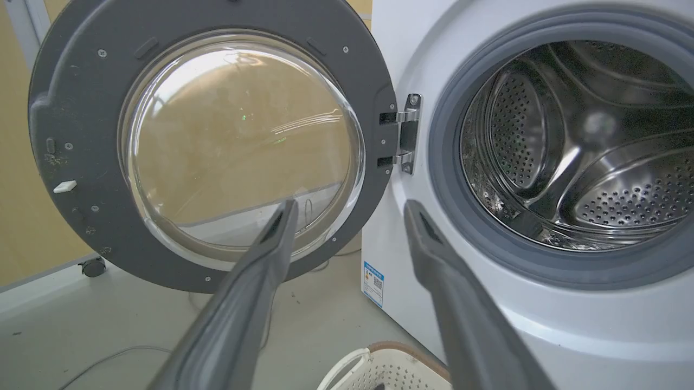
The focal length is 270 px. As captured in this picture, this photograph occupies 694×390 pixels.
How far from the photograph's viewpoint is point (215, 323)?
0.062 meters

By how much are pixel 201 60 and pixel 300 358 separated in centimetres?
61.7

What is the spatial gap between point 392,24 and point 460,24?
11.2 cm

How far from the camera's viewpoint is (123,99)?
0.280 m

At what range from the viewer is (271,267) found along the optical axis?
3.29 inches

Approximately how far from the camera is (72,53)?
0.812ft

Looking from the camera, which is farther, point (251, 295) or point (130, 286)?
point (130, 286)

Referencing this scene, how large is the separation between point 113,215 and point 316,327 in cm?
52.3

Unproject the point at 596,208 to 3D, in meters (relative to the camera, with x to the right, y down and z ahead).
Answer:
(0.580, 0.034, 0.593)

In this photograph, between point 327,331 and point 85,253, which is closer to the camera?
point 327,331

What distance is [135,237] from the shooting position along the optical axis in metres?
0.338

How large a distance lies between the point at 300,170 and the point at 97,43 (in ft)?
0.829

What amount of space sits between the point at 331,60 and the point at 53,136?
32.4 cm

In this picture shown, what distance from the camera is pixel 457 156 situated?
0.478 meters

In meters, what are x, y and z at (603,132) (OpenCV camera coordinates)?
(0.553, -0.132, 0.546)

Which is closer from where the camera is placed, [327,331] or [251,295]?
[251,295]

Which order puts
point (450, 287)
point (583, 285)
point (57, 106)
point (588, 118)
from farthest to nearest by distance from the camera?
1. point (588, 118)
2. point (583, 285)
3. point (57, 106)
4. point (450, 287)

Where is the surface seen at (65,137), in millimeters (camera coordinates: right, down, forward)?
(-301, -61, 268)

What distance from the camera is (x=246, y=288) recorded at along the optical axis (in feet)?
0.241

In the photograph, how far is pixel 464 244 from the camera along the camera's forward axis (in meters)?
0.452

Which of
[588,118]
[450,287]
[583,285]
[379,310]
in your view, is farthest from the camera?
[379,310]

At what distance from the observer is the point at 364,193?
1.517 ft

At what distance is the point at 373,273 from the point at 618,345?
0.450 m
